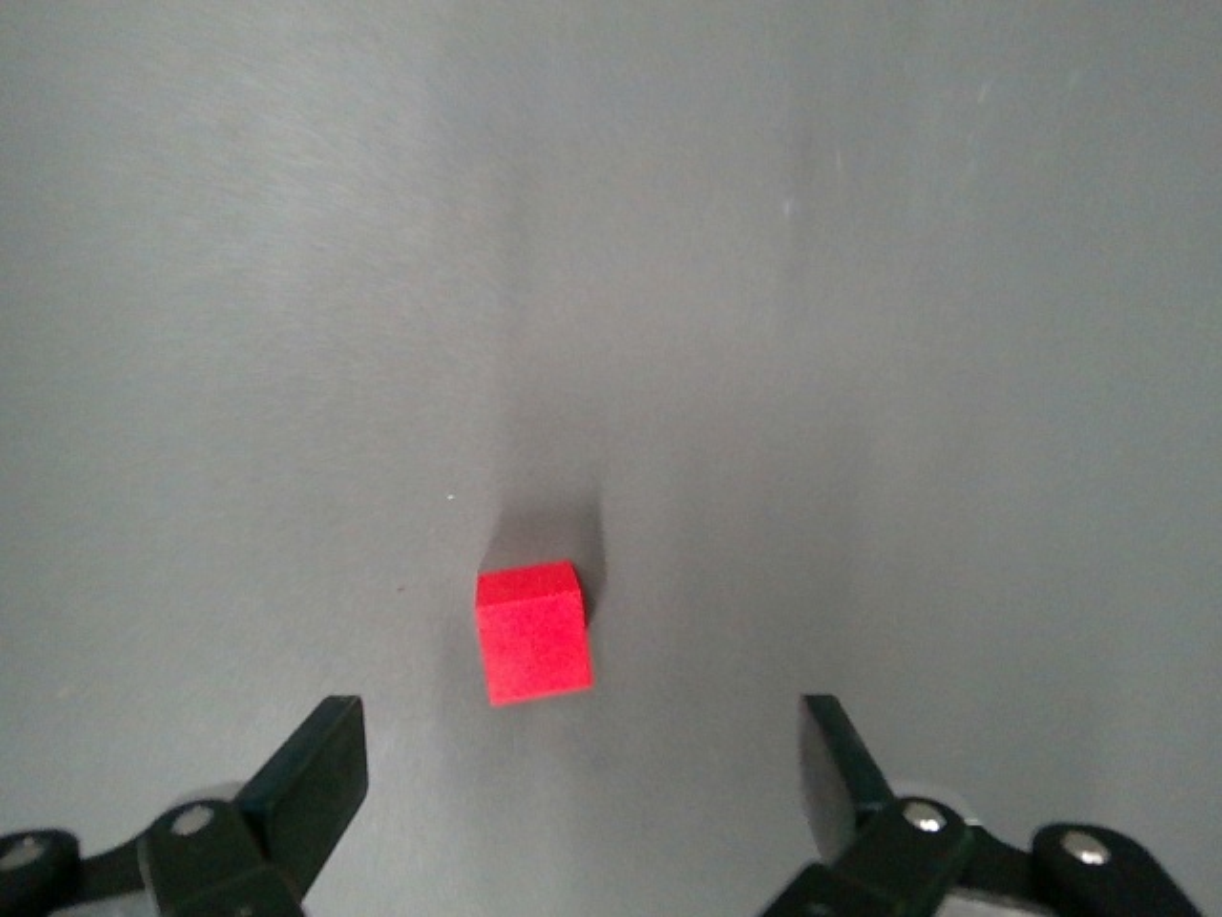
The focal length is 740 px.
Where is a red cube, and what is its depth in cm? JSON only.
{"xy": [527, 606], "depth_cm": 23.5}
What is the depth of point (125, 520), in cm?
24.7
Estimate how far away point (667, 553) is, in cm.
28.0
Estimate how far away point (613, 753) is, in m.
0.290
